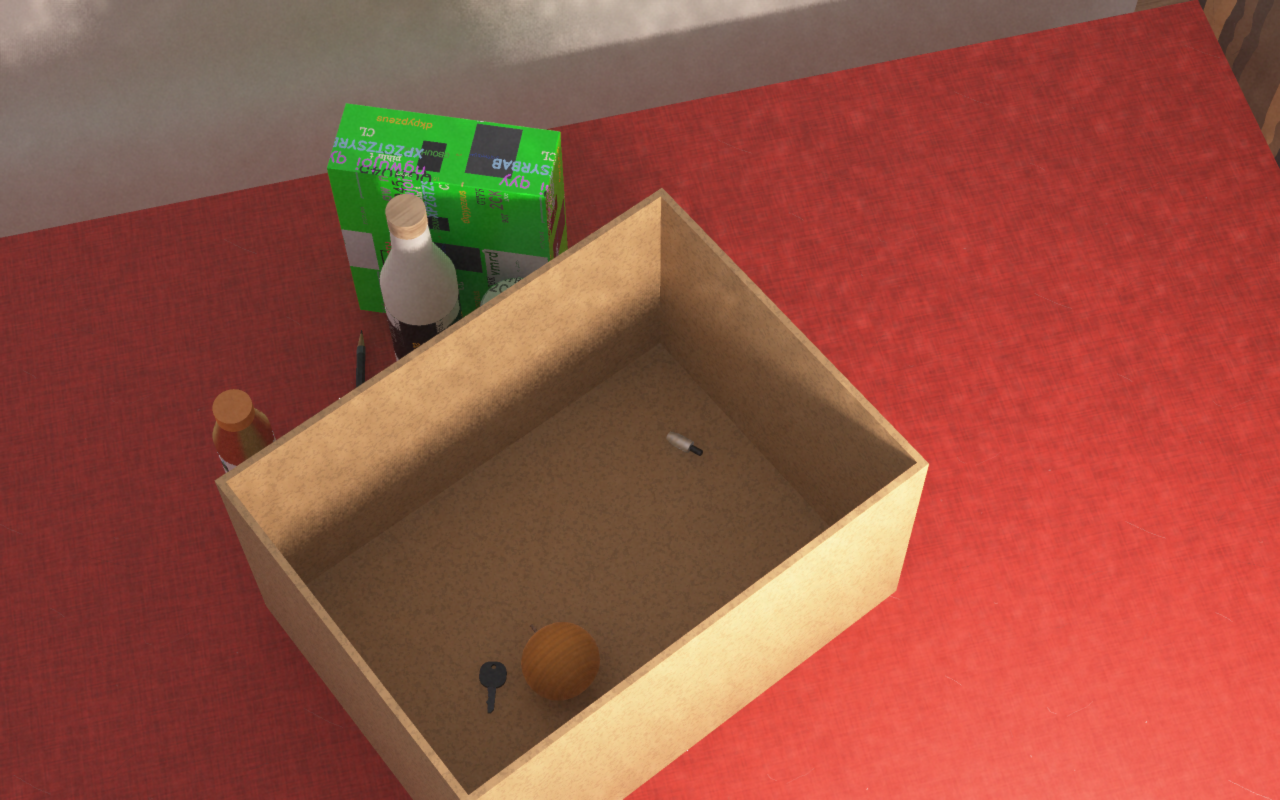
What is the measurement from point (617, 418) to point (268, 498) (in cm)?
33.4

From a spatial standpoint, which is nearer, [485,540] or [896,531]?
[896,531]

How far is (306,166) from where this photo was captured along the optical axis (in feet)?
6.619

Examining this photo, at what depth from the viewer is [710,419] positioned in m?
1.701

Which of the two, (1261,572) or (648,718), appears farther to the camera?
(1261,572)

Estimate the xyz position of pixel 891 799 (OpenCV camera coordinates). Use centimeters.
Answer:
(19.0, 30.1, 154.5)

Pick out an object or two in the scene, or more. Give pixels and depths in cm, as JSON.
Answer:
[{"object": "key", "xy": [492, 680], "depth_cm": 158.6}, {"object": "box", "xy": [460, 188], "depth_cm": 157.0}]

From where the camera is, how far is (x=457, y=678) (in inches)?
62.61

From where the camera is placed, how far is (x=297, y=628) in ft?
5.024

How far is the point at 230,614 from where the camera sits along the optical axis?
162.1cm

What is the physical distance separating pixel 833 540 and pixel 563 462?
33.1 cm

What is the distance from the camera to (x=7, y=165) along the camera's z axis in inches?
75.12

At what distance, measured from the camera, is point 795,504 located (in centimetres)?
166.2

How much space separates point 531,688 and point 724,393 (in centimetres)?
29.6

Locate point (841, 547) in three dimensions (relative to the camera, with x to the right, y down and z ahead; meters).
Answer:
(0.142, 0.104, 1.444)

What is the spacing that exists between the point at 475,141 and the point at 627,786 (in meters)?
0.506

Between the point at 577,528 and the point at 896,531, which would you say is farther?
the point at 577,528

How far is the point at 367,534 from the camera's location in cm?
163.6
